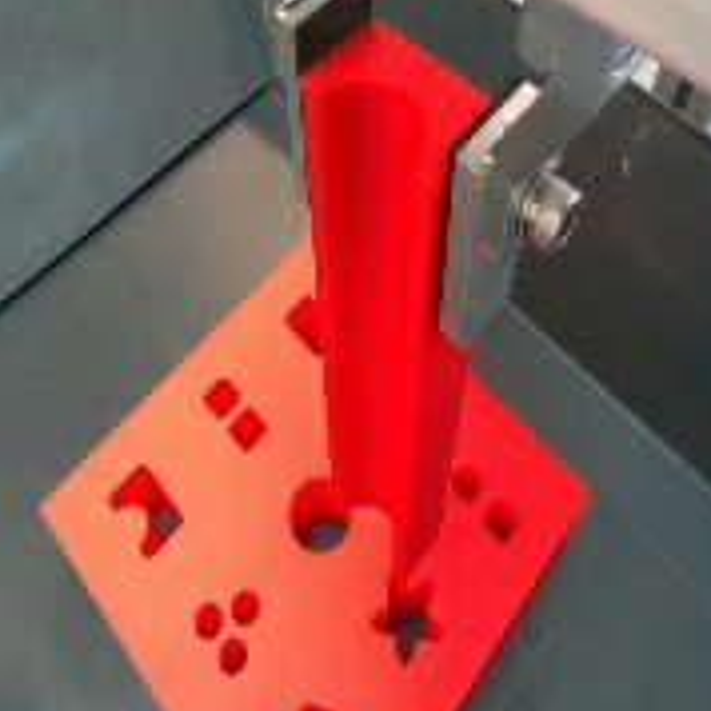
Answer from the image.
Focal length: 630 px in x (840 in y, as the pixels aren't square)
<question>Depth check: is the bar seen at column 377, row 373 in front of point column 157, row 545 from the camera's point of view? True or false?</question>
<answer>True</answer>
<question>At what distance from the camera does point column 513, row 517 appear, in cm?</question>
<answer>I'd estimate 35.8 centimetres.</answer>
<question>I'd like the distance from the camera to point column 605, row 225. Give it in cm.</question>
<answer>Roughly 39.1 centimetres from the viewpoint.</answer>
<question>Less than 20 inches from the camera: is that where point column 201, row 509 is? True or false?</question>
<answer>True</answer>
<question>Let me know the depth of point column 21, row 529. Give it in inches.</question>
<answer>Close to 15.9 inches.</answer>
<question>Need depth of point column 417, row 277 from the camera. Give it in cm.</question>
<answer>Somewhere near 12.7 centimetres.</answer>
